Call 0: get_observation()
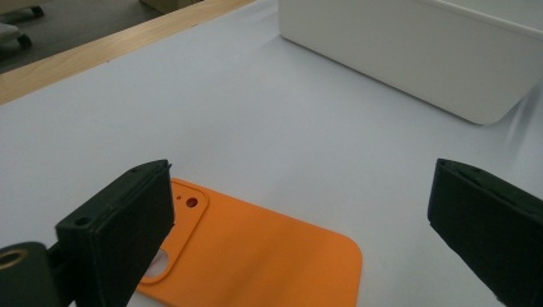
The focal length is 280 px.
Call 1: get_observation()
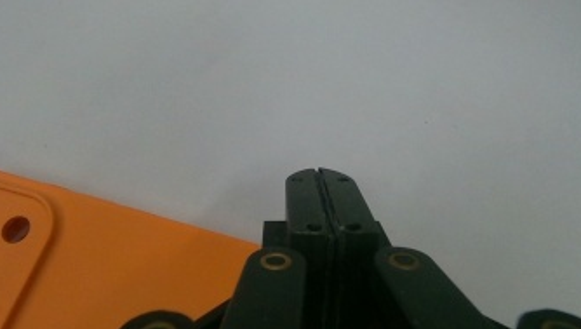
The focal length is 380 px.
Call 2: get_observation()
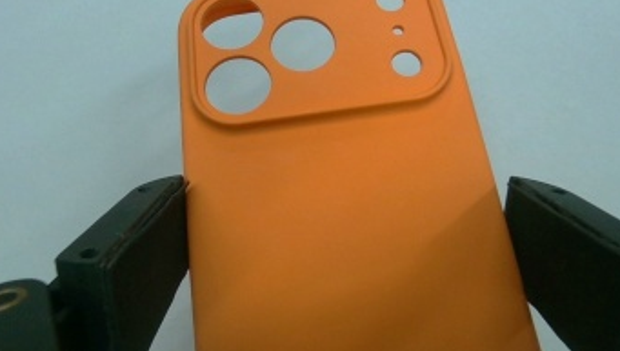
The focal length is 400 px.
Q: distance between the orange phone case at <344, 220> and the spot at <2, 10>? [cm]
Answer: 21.7 cm or so.
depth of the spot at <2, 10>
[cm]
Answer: Roughly 19.4 cm from the viewpoint.
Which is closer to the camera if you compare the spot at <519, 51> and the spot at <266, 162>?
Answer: The spot at <266, 162> is closest.
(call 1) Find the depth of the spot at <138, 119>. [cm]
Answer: Somewhere near 13.4 cm.
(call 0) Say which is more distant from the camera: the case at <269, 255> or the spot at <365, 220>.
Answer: Farther: the spot at <365, 220>
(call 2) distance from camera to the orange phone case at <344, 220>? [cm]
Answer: I'd say 8.4 cm.
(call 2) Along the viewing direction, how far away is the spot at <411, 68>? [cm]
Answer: 18.3 cm.
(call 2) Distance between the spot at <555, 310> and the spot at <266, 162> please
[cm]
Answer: It's about 6.4 cm.
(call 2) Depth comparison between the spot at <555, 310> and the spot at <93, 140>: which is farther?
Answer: Looks like the spot at <93, 140>.
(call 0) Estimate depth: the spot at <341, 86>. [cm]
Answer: About 30.2 cm.
